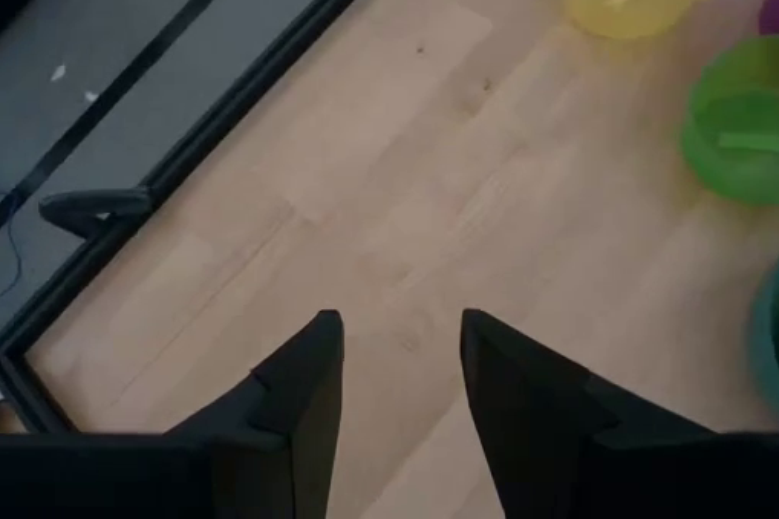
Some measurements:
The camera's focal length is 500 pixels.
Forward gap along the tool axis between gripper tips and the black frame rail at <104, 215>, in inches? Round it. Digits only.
13
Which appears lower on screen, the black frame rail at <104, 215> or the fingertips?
the fingertips
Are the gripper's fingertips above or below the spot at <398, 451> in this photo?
above
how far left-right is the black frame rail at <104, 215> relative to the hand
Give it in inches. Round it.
left: 9
